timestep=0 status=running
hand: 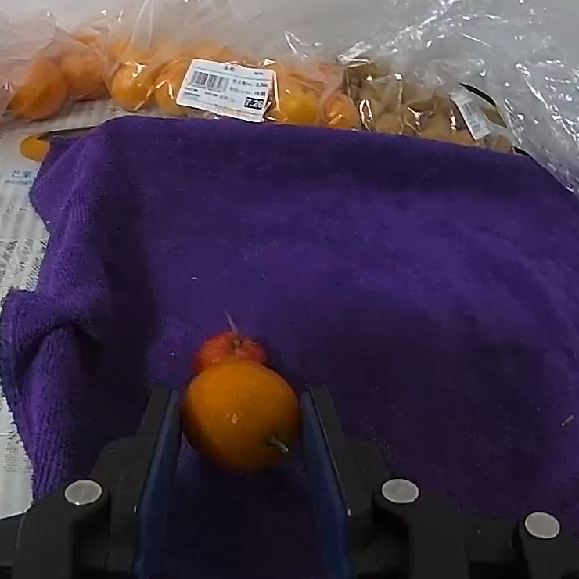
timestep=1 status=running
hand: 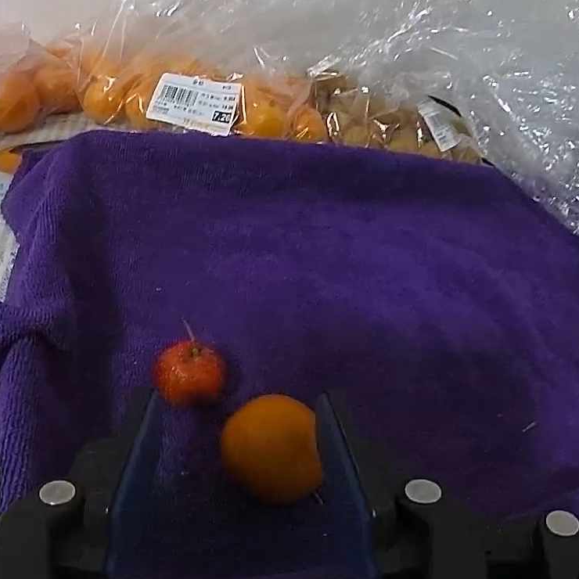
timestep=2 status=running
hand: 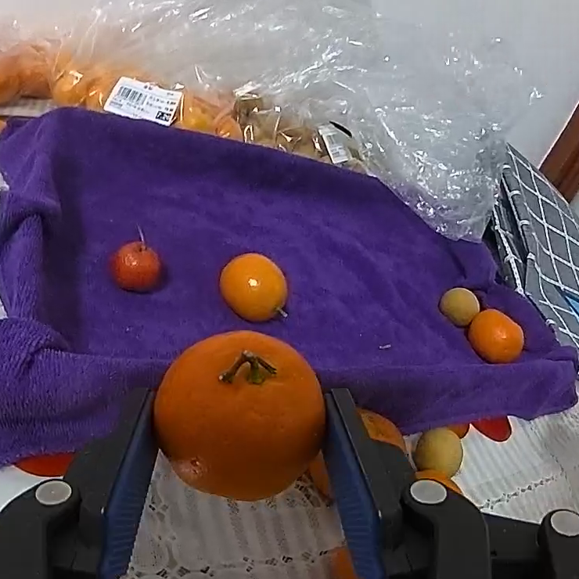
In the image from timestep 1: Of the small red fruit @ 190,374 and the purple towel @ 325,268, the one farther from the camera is the purple towel.
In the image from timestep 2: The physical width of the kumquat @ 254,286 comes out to 3.1 centimetres.
